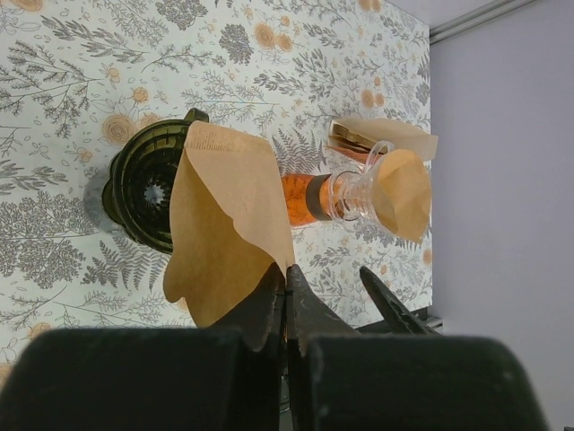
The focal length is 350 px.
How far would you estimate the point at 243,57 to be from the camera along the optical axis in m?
0.54

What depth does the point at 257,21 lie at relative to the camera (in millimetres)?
560

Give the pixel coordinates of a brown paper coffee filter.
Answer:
(224,215)

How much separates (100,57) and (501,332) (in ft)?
3.03

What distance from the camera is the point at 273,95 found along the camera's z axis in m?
0.58

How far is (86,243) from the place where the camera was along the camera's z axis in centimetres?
41.1

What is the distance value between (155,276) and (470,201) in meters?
0.73

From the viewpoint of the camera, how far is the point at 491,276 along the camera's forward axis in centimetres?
80.0

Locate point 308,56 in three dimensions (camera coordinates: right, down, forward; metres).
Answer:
(0.036, -0.293, 0.626)

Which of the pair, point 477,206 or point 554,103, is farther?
point 477,206

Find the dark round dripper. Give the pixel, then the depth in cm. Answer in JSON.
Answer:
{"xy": [143, 189], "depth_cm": 32.2}

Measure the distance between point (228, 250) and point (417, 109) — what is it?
0.82 m

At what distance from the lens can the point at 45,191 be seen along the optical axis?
386 millimetres

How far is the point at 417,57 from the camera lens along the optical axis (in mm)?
843

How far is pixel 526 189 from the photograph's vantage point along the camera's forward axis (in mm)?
747

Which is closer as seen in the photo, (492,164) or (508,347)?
(508,347)

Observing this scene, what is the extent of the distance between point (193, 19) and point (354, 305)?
57.0cm

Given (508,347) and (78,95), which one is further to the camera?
(78,95)

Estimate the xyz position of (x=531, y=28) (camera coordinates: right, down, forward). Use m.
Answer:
(0.516, -0.404, 0.734)
